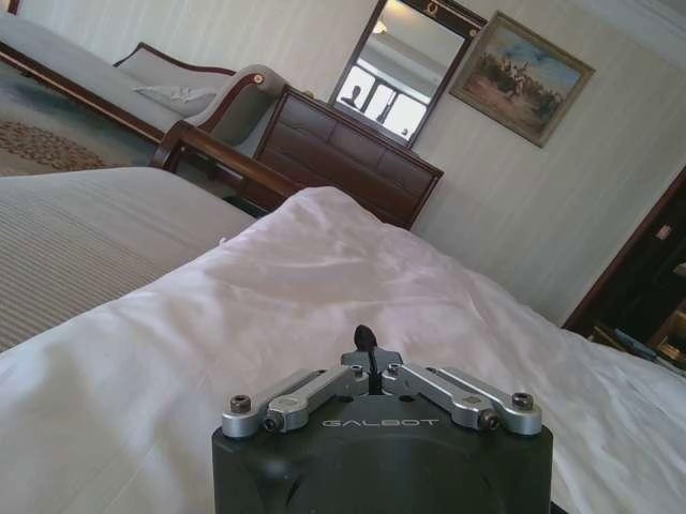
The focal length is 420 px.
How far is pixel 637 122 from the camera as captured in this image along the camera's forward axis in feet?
9.76

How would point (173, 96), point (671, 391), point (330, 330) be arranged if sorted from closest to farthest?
point (330, 330), point (671, 391), point (173, 96)

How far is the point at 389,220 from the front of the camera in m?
2.82

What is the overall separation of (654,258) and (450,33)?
7.075 ft

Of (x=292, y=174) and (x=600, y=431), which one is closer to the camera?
(x=600, y=431)

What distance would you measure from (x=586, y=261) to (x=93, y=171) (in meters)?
3.33

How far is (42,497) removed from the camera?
0.17 m

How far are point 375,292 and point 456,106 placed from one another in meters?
2.76

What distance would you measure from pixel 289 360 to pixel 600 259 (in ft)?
11.49

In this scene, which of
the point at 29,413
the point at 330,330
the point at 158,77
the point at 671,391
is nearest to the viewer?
the point at 29,413

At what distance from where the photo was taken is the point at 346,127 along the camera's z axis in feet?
8.78

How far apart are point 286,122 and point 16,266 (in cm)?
229.3

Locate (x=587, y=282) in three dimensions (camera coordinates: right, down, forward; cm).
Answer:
(189.4, 15.5, 327.9)

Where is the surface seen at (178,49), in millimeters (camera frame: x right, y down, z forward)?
(-1184, -1515, 2995)

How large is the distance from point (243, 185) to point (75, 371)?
8.952 feet

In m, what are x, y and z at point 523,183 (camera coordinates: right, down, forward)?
(1.333, -0.587, 3.145)

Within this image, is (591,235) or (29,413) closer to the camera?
(29,413)

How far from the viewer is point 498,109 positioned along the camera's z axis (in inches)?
118.96

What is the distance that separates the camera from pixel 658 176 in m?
3.05

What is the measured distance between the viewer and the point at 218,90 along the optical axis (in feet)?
8.25

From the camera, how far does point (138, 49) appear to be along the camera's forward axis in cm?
293.2

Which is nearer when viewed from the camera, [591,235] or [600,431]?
[600,431]

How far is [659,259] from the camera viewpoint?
300.9cm
